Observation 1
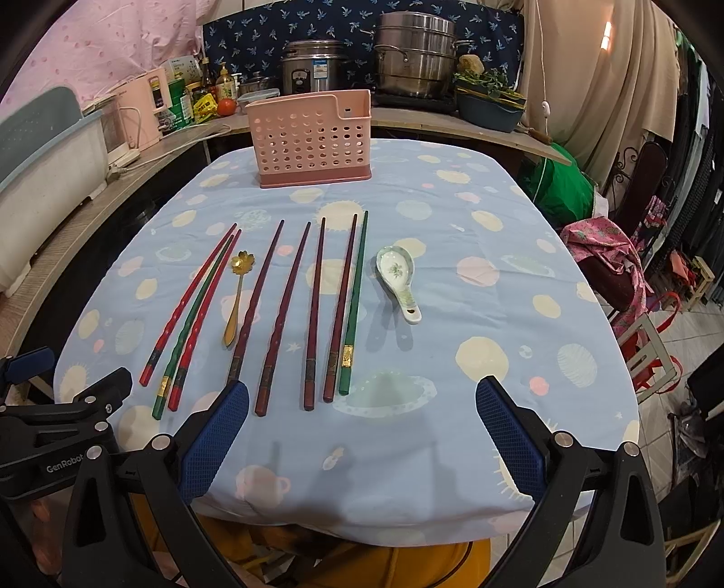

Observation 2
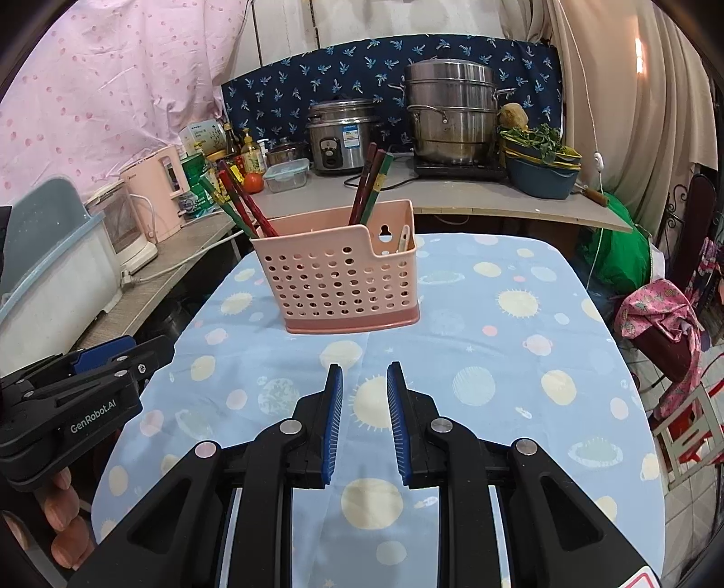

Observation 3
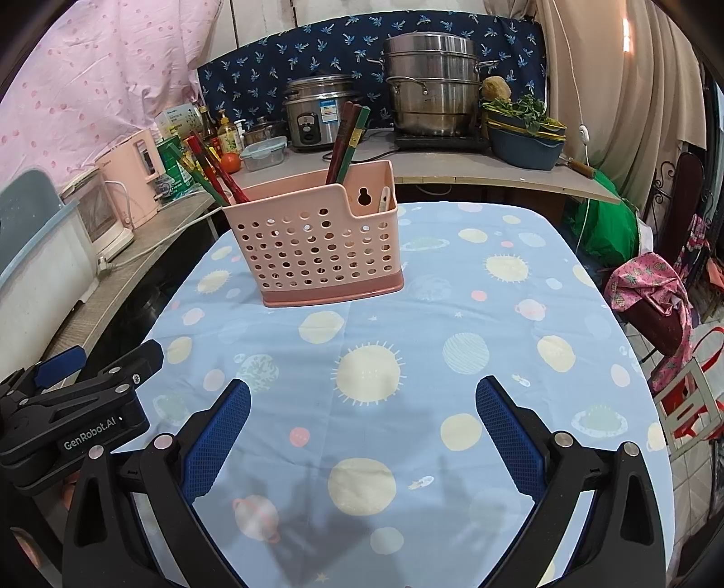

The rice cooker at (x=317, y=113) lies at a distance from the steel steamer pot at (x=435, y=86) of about fourteen inches.
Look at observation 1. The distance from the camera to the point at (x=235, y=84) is thirty-four inches.
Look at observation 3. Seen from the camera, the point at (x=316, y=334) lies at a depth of twelve inches.
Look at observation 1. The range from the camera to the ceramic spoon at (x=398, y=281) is eleven inches.
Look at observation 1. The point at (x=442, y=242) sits twelve inches from the camera.
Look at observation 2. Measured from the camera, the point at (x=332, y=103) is twenty-eight inches away.
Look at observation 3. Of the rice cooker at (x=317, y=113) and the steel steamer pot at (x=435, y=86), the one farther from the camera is the rice cooker.
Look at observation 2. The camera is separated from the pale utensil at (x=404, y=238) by thirteen inches.
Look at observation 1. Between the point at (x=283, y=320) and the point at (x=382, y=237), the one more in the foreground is the point at (x=283, y=320).
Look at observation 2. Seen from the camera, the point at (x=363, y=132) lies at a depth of thirty inches.
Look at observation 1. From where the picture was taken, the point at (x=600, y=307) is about ten inches away.
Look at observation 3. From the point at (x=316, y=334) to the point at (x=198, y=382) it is six inches.
